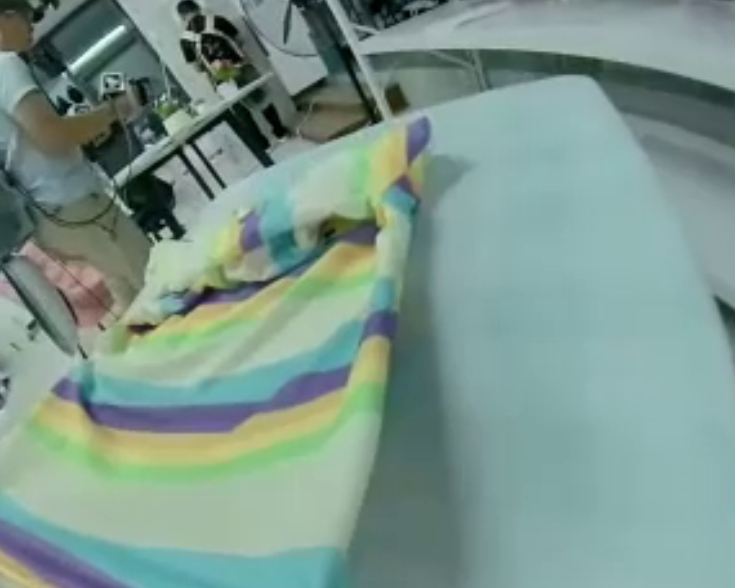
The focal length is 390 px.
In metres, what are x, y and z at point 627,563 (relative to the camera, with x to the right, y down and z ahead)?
(0.101, 0.091, 0.109)

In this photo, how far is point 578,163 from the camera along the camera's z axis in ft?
1.059

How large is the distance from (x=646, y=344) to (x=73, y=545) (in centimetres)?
34.8

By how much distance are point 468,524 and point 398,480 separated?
0.041 meters

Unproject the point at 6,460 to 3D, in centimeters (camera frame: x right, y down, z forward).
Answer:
(-32.9, 12.9, 24.4)

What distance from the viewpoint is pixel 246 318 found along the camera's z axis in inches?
12.00

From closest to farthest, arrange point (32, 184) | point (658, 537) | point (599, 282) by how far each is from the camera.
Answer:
point (658, 537) → point (599, 282) → point (32, 184)

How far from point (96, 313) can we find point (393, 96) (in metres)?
2.572

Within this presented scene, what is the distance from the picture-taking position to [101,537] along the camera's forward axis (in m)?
0.170

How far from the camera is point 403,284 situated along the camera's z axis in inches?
11.37

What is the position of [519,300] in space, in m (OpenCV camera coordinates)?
(0.091, 0.001, 0.233)

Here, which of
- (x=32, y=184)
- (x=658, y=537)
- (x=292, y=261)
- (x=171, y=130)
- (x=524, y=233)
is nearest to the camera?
(x=658, y=537)

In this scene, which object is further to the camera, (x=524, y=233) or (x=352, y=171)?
(x=352, y=171)

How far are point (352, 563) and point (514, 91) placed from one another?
0.564m

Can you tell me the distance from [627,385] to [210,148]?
4.670 metres

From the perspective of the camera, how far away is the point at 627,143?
0.320 metres

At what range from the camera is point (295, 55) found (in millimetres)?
4137

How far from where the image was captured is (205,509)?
0.576ft

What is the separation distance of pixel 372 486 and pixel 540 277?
16.2 centimetres

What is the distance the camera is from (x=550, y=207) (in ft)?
0.959

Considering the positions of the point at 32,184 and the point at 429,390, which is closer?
the point at 429,390

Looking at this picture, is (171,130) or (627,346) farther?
(171,130)

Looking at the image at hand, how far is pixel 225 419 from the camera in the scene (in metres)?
0.228
